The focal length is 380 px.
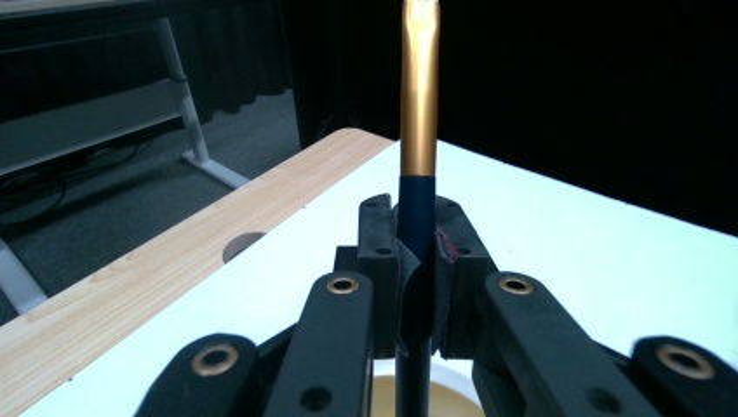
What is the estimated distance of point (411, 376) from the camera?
3.61 inches

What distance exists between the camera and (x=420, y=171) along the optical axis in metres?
0.09

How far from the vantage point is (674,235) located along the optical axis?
12.96 inches

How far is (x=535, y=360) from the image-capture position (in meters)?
0.05

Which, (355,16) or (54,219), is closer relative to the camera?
(355,16)

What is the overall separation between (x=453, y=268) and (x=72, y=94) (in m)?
1.67

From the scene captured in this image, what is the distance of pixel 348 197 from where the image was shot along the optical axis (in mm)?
361

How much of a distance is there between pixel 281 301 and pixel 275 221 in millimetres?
116

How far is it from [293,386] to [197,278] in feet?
0.96

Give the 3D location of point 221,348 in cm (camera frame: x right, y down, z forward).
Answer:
(-2.3, 2.2, 6.0)

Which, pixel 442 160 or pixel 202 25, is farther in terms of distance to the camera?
pixel 202 25

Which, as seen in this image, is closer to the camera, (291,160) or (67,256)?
(291,160)

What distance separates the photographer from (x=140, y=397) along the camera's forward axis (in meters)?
0.21

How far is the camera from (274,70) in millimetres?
2295

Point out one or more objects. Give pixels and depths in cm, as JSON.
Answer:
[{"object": "gold pen", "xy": [418, 105], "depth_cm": 9.0}]

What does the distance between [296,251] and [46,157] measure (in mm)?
1437

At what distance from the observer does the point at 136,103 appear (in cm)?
141.7

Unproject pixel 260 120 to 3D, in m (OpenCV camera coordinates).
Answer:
(-0.596, -0.486, 2.093)
